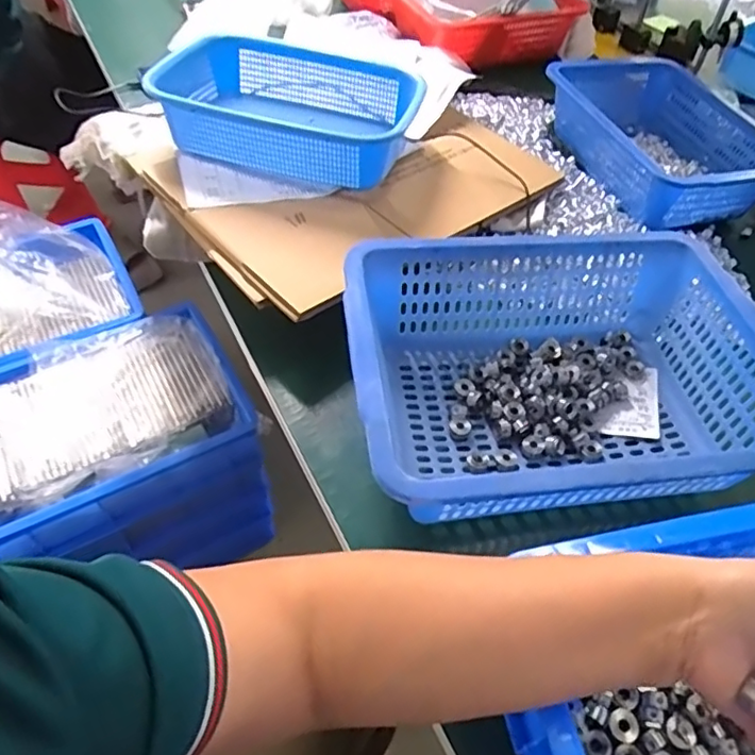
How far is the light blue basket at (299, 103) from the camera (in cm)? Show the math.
Edges: (142, 79), (405, 141)
Actual size: about 32.8 cm
Size in the image = sqrt((405 - 142)^2 + (141 - 79)^2) = 270 px
Focal length: about 620 px
Distance from the camera = focal length * actual size / size in the image = 620 * 32.8 / 270 = 75.3 cm
